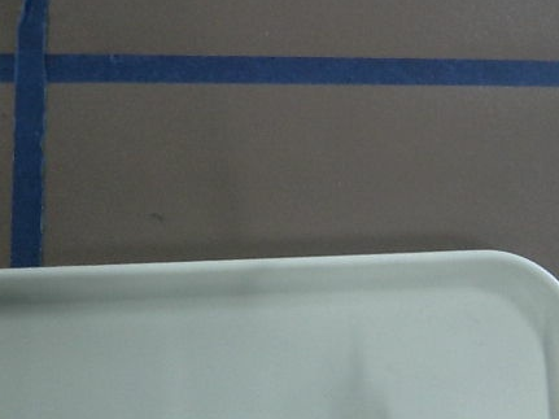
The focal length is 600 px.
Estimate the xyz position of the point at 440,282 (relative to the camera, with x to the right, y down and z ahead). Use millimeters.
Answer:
(54, 24, 198)

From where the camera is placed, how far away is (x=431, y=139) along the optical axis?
0.687 ft

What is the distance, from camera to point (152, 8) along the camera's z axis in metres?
0.213

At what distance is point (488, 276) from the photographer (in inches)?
7.71

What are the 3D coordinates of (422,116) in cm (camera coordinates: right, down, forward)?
(5.0, -3.3, 21.1)

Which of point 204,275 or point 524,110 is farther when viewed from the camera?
point 524,110

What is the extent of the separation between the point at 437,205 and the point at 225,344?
86mm

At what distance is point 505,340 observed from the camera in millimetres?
197

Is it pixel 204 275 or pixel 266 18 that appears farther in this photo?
pixel 266 18

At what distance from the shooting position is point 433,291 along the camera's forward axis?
0.199m

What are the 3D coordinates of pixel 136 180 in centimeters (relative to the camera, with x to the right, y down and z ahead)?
(-4.7, -0.9, 20.4)

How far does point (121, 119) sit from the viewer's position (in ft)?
0.679

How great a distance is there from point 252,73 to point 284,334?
89 millimetres

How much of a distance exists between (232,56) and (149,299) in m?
0.087

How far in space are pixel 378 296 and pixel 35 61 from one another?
0.452ft

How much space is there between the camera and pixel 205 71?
0.211 metres

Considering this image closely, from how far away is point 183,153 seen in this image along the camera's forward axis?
20.6 cm

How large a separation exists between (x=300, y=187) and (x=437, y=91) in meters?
0.060

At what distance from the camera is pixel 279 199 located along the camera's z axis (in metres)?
0.204
